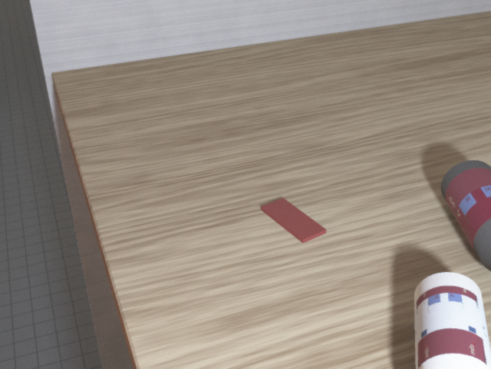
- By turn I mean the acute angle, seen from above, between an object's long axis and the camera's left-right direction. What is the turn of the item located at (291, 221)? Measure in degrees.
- 57°
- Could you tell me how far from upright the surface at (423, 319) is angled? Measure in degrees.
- 31°
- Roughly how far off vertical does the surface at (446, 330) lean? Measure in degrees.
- 73°
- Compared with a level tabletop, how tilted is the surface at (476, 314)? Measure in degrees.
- 35°
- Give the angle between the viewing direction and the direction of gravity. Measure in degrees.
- 59°
